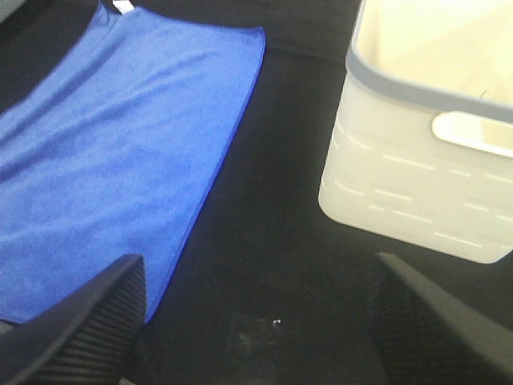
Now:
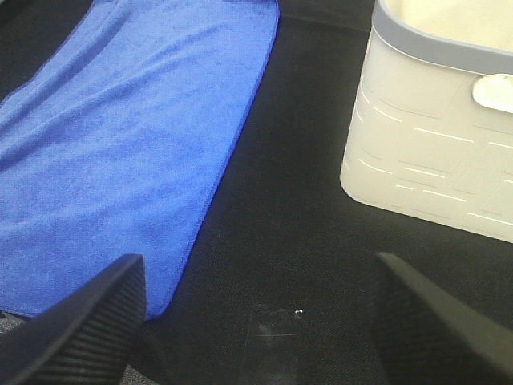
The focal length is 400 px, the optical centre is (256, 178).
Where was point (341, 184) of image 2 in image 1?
[319, 204]
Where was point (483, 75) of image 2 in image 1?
[441, 112]
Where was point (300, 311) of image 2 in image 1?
[278, 321]
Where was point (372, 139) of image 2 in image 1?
[346, 164]
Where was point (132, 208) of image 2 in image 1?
[122, 222]
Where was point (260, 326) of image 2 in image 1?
[240, 334]
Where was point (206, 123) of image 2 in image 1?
[194, 143]
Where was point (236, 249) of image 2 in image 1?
[220, 262]
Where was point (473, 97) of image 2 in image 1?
[432, 131]
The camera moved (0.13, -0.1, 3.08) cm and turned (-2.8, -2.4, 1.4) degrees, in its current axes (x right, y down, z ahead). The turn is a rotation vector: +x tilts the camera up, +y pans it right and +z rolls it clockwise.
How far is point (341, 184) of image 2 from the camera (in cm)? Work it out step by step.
Same point in image 1: (319, 204)
Lens distortion: small
With the camera's turn undone = (319, 204) rotated by (2.8, 2.4, -1.4) degrees = (337, 183)
Shift in x = 337 - 341 = -4 px, too small to triangulate
Depth by eye: about 44.9 cm
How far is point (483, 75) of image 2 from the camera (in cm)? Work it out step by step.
Same point in image 1: (441, 112)
Lens distortion: small
With the camera's turn undone = (441, 112) rotated by (2.8, 2.4, -1.4) degrees = (462, 85)
Shift in x = 462 - 483 = -21 px
Pixels from centre = 462 - 256 = 206 px
Depth = (focal length * move right - pixels from centre * move ahead) / shift = (400 * 0.13 - 206 * 3.08) / (-21) = (52 - 634.48) / (-21) = -582.48 / (-21) = 27.7 cm
